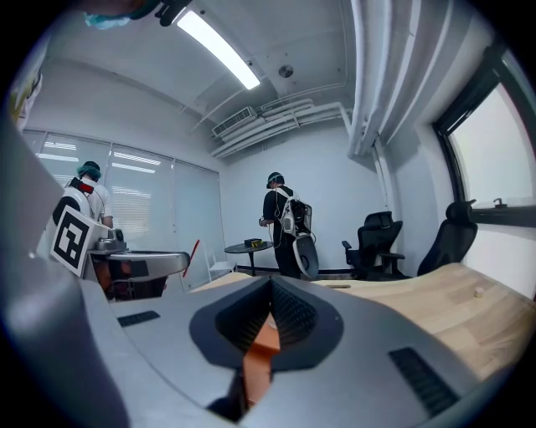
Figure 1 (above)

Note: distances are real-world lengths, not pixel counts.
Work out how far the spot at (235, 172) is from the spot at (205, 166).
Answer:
68 centimetres.
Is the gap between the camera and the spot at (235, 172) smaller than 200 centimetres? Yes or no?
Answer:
No.
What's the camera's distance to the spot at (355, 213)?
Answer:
179 centimetres.
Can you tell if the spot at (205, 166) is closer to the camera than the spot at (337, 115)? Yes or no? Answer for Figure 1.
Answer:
No.
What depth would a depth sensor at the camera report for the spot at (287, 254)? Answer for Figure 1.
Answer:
131 centimetres.
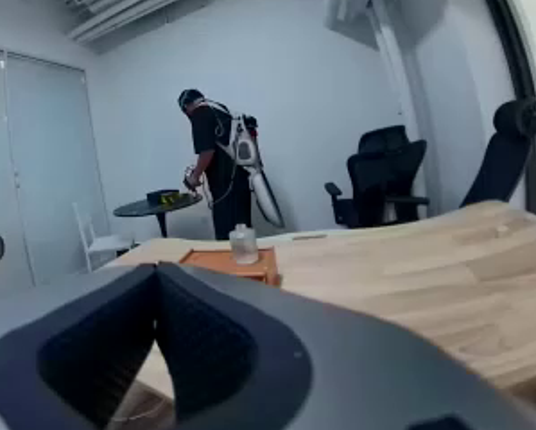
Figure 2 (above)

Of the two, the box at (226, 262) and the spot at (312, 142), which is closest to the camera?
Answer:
The box at (226, 262).
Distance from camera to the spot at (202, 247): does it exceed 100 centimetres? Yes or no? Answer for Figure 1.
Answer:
Yes.
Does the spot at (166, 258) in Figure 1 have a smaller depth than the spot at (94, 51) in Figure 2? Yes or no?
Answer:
Yes.
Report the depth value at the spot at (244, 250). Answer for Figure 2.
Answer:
70 centimetres.
